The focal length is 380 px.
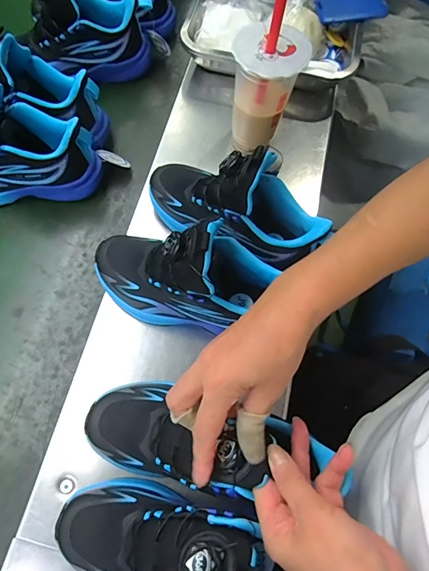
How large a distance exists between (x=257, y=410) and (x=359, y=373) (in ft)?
0.835

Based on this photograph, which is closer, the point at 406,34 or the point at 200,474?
the point at 200,474

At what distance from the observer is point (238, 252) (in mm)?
387

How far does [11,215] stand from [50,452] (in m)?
0.323

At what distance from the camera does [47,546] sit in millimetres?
350

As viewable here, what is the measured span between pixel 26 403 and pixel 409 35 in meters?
1.334

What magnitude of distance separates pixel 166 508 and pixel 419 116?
1247mm

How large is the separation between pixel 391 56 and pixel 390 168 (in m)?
0.303

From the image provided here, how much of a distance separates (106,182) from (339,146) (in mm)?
871

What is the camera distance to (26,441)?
40.6 cm

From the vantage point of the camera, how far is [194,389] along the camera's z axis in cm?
28.7

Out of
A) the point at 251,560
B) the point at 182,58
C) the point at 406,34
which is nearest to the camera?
the point at 251,560

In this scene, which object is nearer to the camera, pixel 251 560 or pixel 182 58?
pixel 251 560

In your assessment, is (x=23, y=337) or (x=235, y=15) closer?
(x=23, y=337)

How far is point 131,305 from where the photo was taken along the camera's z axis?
0.423 m

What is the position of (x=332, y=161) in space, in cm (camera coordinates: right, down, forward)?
(36.8, -38.8, 122.2)

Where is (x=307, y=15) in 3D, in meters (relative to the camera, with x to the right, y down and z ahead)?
(0.141, -0.413, 0.597)

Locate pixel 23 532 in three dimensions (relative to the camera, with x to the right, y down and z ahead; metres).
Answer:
(-0.184, 0.239, 0.354)

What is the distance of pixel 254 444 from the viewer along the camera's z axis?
11.22 inches

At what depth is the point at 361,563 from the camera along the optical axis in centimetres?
22.4

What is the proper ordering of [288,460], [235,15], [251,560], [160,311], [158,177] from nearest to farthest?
[251,560], [288,460], [160,311], [158,177], [235,15]

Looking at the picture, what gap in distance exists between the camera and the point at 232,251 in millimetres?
388

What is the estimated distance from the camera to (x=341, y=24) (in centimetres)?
62.7
